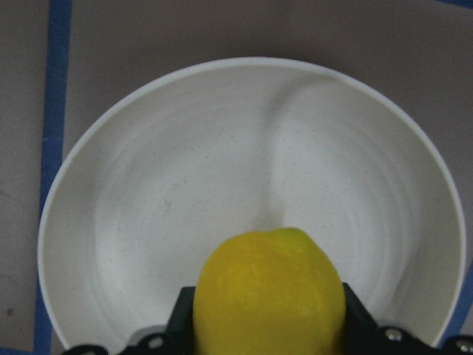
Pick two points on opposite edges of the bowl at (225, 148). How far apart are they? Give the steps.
Real size: about 17.9 cm
Opposite edges: (44, 208), (457, 197)
Apparent size = sqrt((457 - 44)^2 + (208 - 197)^2) = 413 px
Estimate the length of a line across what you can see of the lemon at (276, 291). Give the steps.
Real size: about 5.7 cm
Opposite edges: (195, 291), (343, 291)
Apparent size = 343 - 195 = 148 px
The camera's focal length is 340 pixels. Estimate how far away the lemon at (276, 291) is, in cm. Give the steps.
Depth = focal length * real size / apparent size = 340 * 5.7 / 148 = 13.1 cm
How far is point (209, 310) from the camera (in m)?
0.12
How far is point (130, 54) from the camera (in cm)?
15.9
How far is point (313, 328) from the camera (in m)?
0.12
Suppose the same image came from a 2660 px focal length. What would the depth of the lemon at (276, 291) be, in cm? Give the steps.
Depth = focal length * real size / apparent size = 2660 * 5.7 / 148 = 102.4 cm
